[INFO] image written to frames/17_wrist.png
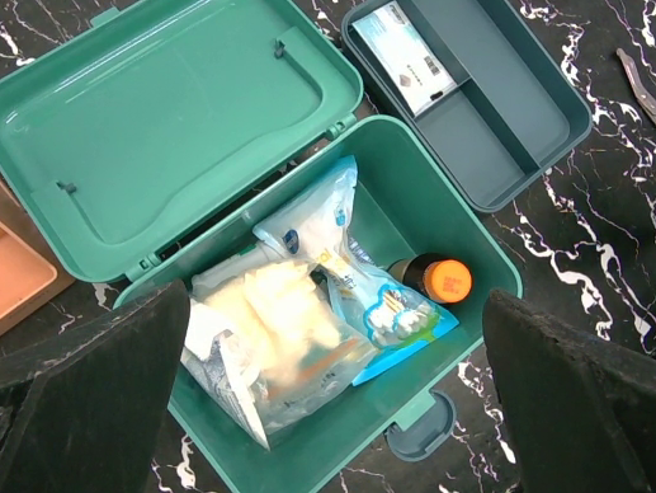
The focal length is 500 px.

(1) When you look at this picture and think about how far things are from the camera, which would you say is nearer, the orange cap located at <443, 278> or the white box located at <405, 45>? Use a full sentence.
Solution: Looking at the orange cap located at <443, 278> and the white box located at <405, 45>, the camera sits closer to the orange cap.
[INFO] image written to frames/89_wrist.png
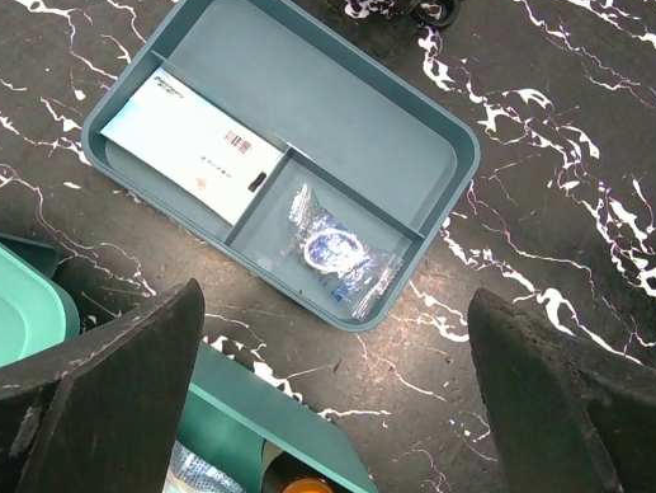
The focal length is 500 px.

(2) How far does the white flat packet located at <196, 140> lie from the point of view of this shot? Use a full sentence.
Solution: From the viewpoint of this photo, the white flat packet located at <196, 140> is 31.9 centimetres away.
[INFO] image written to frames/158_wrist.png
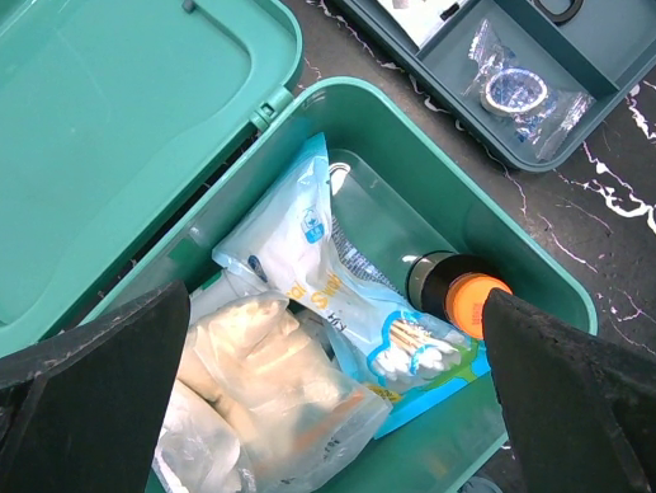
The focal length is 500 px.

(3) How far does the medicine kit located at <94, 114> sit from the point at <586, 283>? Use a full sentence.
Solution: distance from the point at <586, 283> to the medicine kit located at <94, 114> is roughly 30.7 centimetres
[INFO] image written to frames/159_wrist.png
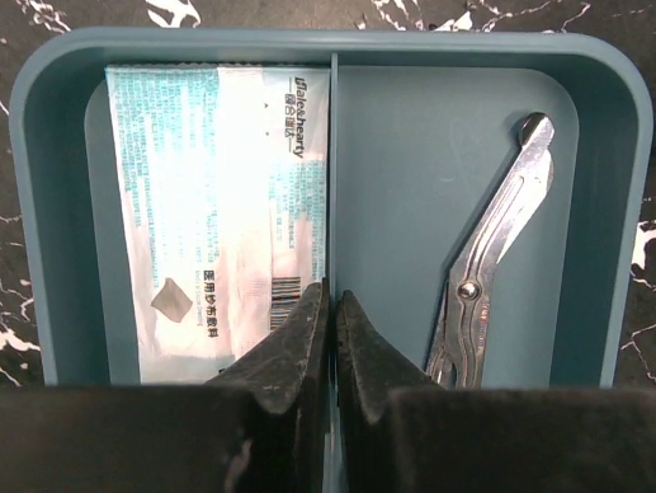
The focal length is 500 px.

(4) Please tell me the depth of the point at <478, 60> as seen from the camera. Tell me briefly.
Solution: The depth of the point at <478, 60> is 12.9 centimetres.
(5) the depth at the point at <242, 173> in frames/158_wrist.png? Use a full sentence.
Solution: The estimated depth of the point at <242, 173> in frames/158_wrist.png from the camera is 20.8 centimetres.
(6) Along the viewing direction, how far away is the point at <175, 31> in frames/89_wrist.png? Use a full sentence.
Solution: The z-distance from the camera to the point at <175, 31> in frames/89_wrist.png is 31.5 centimetres.
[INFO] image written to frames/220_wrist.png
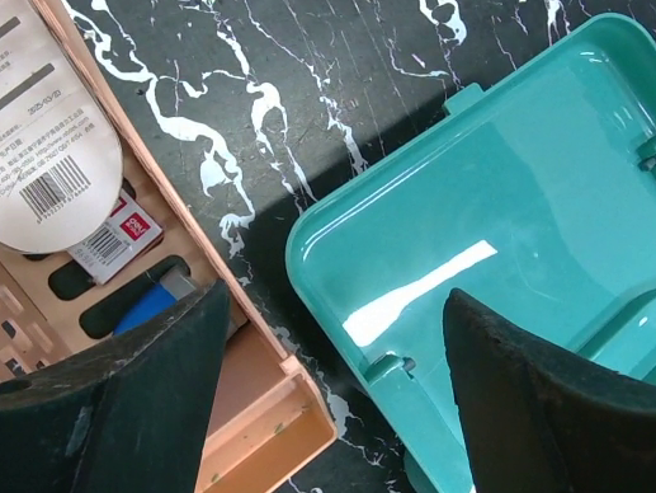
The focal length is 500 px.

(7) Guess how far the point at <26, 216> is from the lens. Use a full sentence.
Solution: The photo places the point at <26, 216> at a depth of 20.4 centimetres.
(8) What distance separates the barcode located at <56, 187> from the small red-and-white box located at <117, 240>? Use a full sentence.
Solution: A straight line from the barcode located at <56, 187> to the small red-and-white box located at <117, 240> would be 3.9 centimetres long.
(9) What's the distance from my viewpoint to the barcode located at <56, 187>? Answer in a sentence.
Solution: The camera's distance to the barcode located at <56, 187> comes out to 20.3 centimetres.
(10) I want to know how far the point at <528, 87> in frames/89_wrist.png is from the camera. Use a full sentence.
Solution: Along the camera's viewing axis, the point at <528, 87> in frames/89_wrist.png is 36.0 centimetres out.
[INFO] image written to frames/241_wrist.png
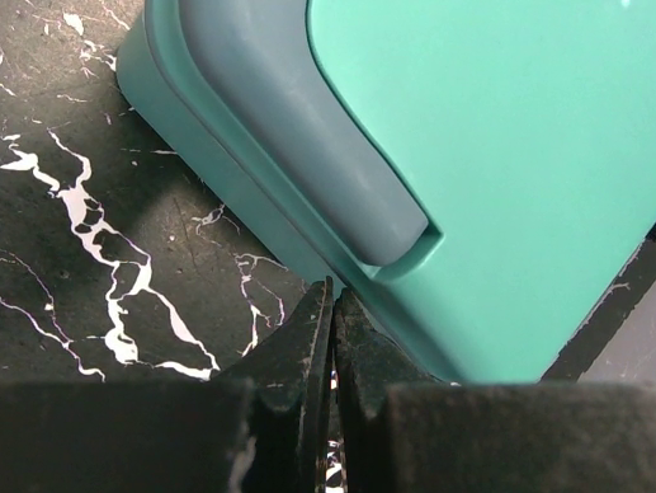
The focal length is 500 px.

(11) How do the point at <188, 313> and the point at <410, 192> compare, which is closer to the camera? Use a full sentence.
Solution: The nearer to the camera, of the point at <188, 313> and the point at <410, 192>, is the point at <410, 192>.
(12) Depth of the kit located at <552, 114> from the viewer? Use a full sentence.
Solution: In this image, the depth of the kit located at <552, 114> is roughly 12.8 centimetres.
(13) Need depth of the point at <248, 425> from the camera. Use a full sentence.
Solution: The point at <248, 425> has a depth from the camera of 3.9 centimetres.
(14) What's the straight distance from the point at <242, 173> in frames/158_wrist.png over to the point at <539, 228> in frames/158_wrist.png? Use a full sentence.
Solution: From the point at <242, 173> in frames/158_wrist.png to the point at <539, 228> in frames/158_wrist.png it is 20.7 centimetres.
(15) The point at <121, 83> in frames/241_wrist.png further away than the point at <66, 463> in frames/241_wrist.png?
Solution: Yes
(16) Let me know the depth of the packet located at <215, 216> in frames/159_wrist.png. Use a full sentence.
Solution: The camera is separated from the packet located at <215, 216> in frames/159_wrist.png by 13.9 centimetres.
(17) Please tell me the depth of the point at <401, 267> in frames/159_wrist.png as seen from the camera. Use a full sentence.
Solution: The distance between the lens and the point at <401, 267> in frames/159_wrist.png is 15.7 centimetres.
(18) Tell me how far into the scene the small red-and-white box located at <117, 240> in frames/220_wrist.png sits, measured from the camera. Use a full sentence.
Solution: From the look of it, the small red-and-white box located at <117, 240> in frames/220_wrist.png is 23.3 centimetres from the camera.
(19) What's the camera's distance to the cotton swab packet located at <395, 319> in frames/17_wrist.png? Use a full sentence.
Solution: From the lens, the cotton swab packet located at <395, 319> in frames/17_wrist.png is about 35.3 centimetres away.
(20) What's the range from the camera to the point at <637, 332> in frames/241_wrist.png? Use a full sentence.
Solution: In camera coordinates, the point at <637, 332> in frames/241_wrist.png has a depth of 46.6 centimetres.
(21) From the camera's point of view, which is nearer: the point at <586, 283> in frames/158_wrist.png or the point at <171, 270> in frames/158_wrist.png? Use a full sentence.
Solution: The nearer to the camera, of the point at <586, 283> in frames/158_wrist.png and the point at <171, 270> in frames/158_wrist.png, is the point at <171, 270> in frames/158_wrist.png.
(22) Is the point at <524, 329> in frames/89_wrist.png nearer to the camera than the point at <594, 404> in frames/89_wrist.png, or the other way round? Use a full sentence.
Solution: Of the point at <524, 329> in frames/89_wrist.png and the point at <594, 404> in frames/89_wrist.png, the one nearer the lens is the point at <594, 404> in frames/89_wrist.png.
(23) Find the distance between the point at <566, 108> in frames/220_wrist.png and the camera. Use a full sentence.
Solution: The point at <566, 108> in frames/220_wrist.png appears at a camera distance of 24.8 centimetres.
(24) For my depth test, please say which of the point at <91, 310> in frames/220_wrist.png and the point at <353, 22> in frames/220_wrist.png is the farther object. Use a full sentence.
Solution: Measured from the camera, the farther of the point at <91, 310> in frames/220_wrist.png and the point at <353, 22> in frames/220_wrist.png is the point at <353, 22> in frames/220_wrist.png.
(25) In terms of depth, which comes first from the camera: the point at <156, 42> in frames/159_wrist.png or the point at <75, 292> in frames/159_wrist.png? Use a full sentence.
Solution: Looking at the point at <156, 42> in frames/159_wrist.png and the point at <75, 292> in frames/159_wrist.png, the camera sits closer to the point at <156, 42> in frames/159_wrist.png.
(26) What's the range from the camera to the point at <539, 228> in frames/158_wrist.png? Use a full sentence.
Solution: The point at <539, 228> in frames/158_wrist.png sits 32.0 centimetres from the camera.
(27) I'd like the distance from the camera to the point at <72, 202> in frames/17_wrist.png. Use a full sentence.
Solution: Looking through the camera, the point at <72, 202> in frames/17_wrist.png is about 31.1 centimetres away.
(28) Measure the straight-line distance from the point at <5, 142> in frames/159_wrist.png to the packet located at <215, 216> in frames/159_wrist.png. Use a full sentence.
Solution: The straight-line distance between the point at <5, 142> in frames/159_wrist.png and the packet located at <215, 216> in frames/159_wrist.png is 9.7 centimetres.
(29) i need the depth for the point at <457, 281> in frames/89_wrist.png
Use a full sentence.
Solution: The point at <457, 281> in frames/89_wrist.png is at a depth of 34.5 centimetres.
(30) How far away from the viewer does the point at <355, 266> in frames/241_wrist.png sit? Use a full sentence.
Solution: The point at <355, 266> in frames/241_wrist.png has a depth from the camera of 12.5 centimetres.
